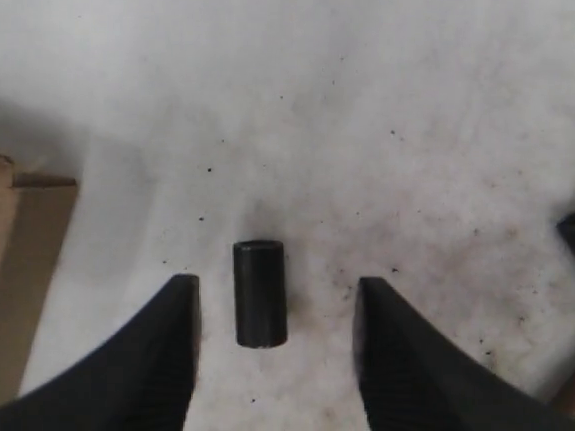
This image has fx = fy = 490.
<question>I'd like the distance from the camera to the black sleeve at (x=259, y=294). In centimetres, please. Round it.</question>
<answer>17 centimetres, roughly.</answer>
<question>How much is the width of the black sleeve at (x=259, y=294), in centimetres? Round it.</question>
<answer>Somewhere near 2 centimetres.</answer>
